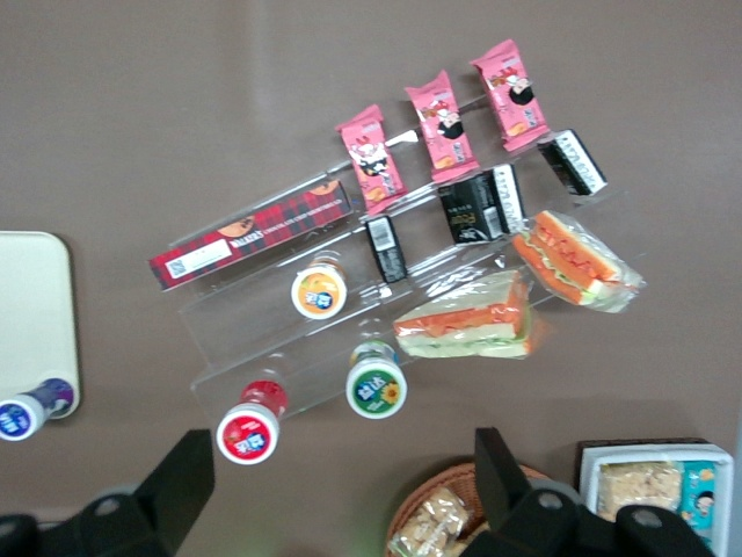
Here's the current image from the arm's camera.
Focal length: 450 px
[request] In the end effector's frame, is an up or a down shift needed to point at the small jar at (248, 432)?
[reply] Down
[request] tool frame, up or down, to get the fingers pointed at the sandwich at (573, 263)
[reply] Up
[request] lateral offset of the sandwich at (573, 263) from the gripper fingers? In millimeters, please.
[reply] Right 185 mm
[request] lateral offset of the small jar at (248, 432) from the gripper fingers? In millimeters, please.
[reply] Left 110 mm
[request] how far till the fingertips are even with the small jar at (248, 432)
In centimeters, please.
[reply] 24.4 cm
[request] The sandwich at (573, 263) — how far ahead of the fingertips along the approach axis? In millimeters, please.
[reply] 252 mm
